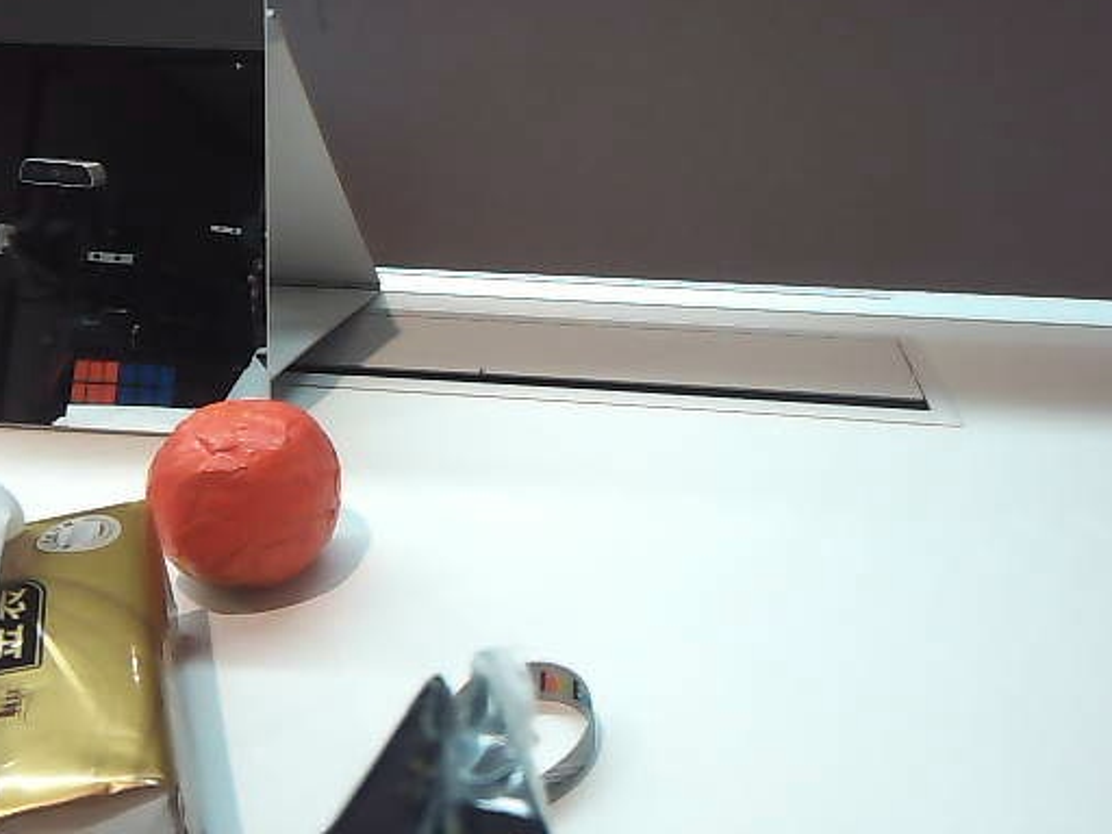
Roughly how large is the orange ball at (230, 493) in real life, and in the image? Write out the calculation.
Real size: about 6.9 cm
Edge pixels: (148, 493), (337, 493)
Size in the image = 337 - 148 = 189 px
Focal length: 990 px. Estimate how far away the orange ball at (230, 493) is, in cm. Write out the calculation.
Depth = focal length * real size / size in the image = 990 * 6.9 / 189 = 36.1 cm
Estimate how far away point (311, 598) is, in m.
0.388
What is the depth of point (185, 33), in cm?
48.1
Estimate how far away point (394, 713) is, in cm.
33.3
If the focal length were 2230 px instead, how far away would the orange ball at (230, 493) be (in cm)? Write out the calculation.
Depth = focal length * real size / size in the image = 2230 * 6.9 / 189 = 81.4 cm
